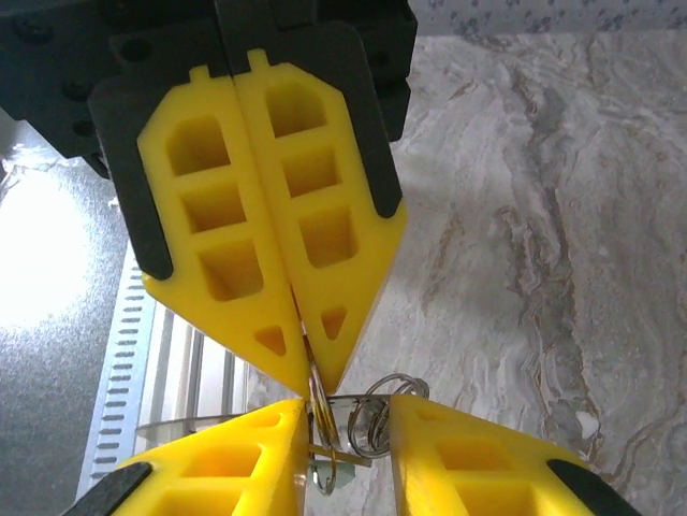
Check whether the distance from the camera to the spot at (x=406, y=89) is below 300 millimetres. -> yes
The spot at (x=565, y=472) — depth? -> Around 6.0 centimetres.
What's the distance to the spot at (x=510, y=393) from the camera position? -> 36.6 centimetres from the camera.
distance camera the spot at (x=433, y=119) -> About 51.7 centimetres from the camera.
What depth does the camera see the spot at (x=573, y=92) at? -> It's 54.4 centimetres away.
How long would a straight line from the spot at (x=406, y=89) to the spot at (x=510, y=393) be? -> About 31.8 centimetres apart.
